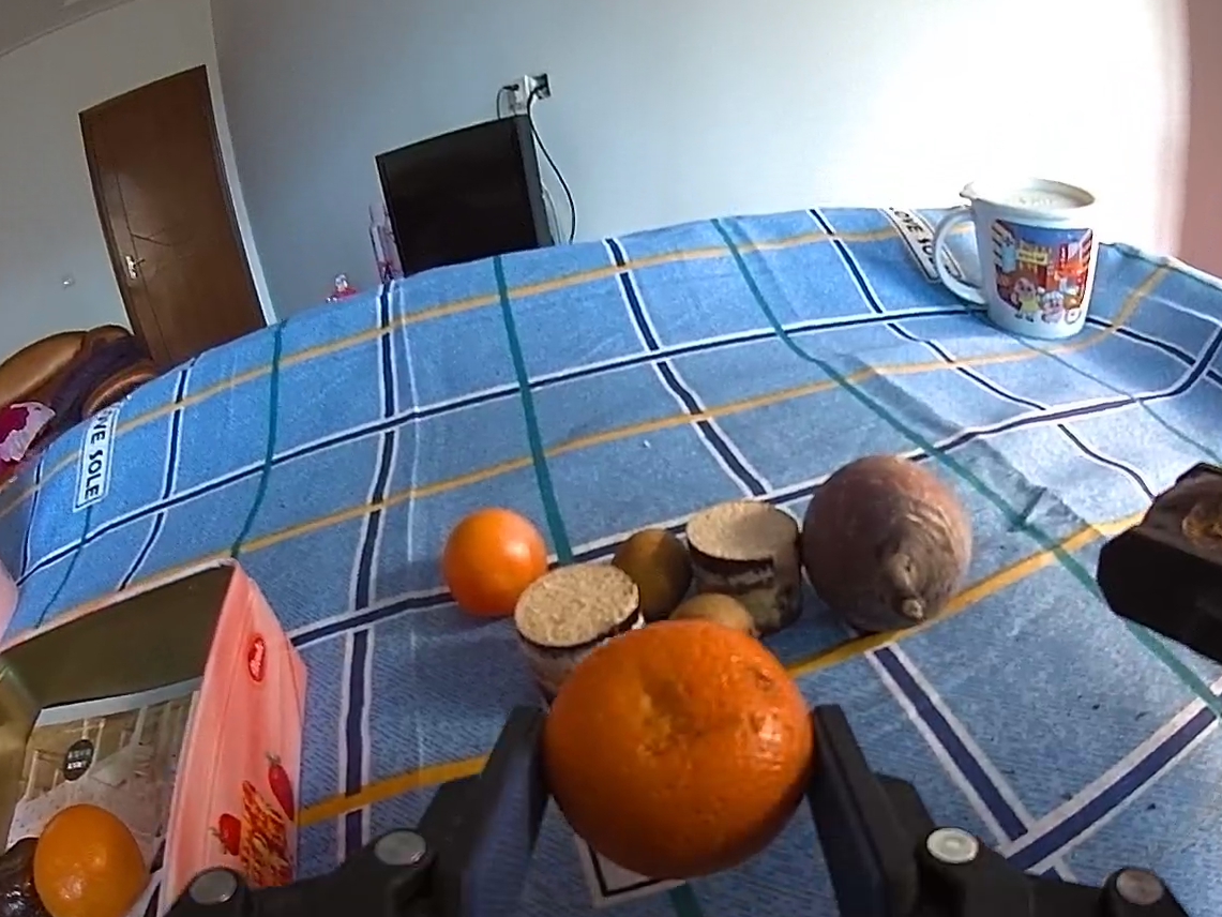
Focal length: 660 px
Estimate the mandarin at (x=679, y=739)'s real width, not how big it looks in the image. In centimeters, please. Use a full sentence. A grasp on the mandarin at (x=679, y=739) requires a jaw opening of about 4.4 centimetres.
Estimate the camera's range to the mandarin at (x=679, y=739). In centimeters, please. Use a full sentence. The range from the camera to the mandarin at (x=679, y=739) is 9.7 centimetres.
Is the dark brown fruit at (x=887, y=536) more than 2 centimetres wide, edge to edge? yes
